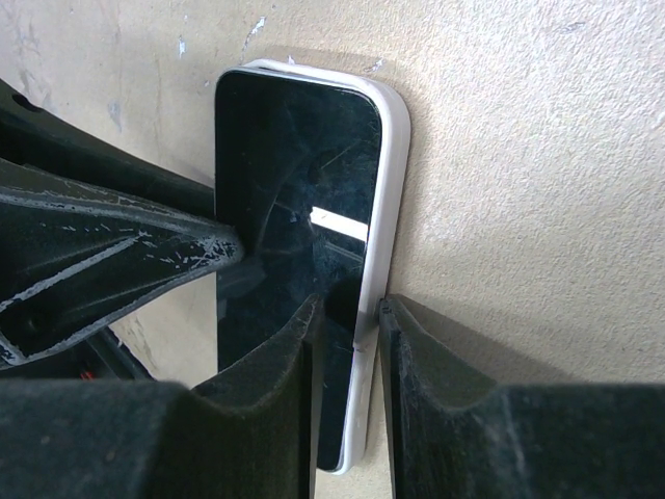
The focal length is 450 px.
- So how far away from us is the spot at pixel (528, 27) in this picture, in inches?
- 4.0 inches
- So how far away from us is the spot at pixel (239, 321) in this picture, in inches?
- 7.4 inches
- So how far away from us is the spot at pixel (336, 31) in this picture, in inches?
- 5.5 inches
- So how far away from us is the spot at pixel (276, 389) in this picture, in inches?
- 2.9 inches
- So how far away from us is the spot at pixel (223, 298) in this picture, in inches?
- 7.5 inches
